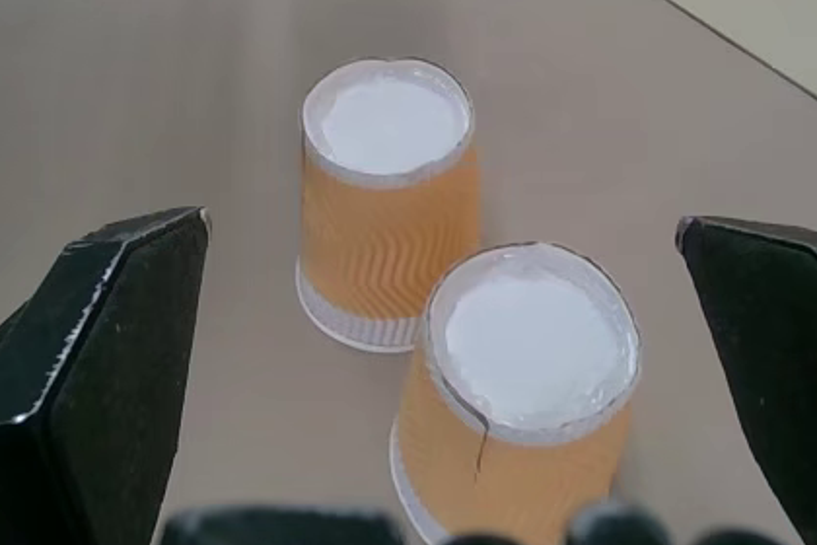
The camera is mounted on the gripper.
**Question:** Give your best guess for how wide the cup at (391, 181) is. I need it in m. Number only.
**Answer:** 0.059

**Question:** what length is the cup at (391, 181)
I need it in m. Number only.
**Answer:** 0.103

